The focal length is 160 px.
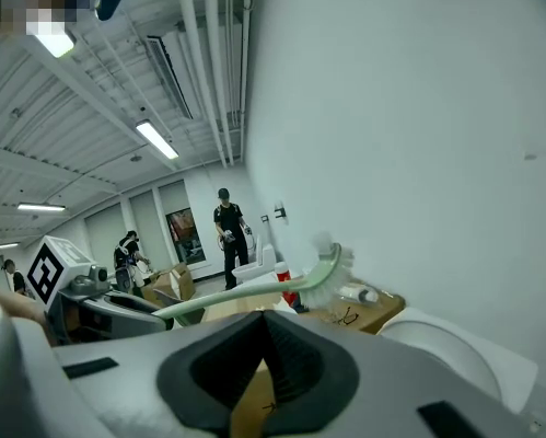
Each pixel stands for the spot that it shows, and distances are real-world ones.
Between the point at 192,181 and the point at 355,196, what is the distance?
3672mm

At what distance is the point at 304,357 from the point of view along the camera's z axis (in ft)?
0.204

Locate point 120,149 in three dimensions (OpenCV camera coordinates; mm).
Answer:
(-2374, -1122, 1928)

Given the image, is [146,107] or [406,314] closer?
[406,314]

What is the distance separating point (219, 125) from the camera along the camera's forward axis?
2.244m

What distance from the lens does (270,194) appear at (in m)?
2.080

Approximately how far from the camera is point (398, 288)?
1.558 feet

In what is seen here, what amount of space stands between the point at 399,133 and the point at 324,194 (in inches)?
20.11

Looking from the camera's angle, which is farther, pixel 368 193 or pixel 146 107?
pixel 146 107

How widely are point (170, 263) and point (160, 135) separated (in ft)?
9.042

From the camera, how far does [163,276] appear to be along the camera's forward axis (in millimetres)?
2275

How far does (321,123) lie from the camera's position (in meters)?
0.682

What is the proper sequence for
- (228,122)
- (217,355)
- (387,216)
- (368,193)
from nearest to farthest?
(217,355)
(387,216)
(368,193)
(228,122)

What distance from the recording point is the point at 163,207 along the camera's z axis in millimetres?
3435

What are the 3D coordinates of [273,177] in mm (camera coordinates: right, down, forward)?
(1, -445, 1765)

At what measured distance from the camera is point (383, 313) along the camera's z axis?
0.435 m

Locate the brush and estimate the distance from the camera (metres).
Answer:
(324, 274), 0.206 metres

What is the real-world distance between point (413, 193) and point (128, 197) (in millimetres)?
4819
